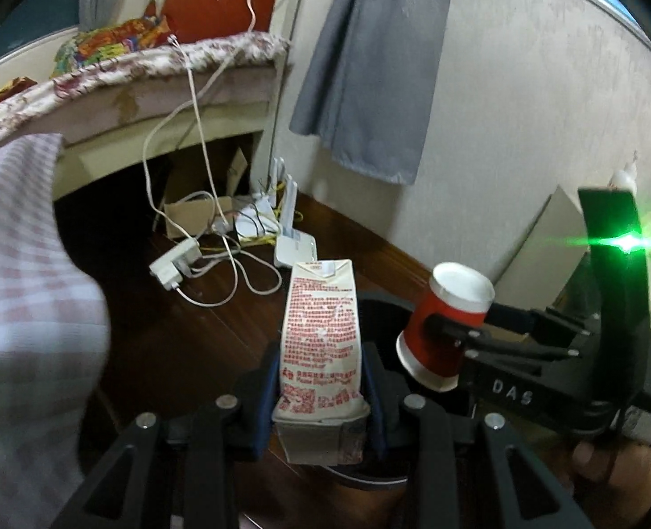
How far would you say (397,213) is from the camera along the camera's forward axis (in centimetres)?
69.9

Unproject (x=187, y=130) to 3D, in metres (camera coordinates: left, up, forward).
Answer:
(0.329, 0.332, 0.545)

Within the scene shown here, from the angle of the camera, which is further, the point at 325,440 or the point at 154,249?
the point at 154,249

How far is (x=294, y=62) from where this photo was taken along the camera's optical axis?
64.6 centimetres

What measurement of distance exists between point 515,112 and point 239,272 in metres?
0.747

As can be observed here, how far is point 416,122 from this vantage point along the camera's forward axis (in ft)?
1.343

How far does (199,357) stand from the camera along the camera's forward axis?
47.8cm

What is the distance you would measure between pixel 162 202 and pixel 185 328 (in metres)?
0.376

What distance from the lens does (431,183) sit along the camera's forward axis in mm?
603

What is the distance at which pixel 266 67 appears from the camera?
1.971ft

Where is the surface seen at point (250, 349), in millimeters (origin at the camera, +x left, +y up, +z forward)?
(152, -171, 520)

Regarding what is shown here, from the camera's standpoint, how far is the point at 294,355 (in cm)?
10.6

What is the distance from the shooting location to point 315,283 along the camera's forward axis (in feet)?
0.470

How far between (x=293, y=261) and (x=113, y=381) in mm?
506

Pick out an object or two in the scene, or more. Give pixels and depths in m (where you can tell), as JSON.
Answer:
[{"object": "checked-cloth bench", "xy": [20, 298]}, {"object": "cup", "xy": [434, 354], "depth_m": 0.184}]

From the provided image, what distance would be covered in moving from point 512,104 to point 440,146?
0.674ft

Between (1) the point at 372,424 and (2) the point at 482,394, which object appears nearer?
(1) the point at 372,424
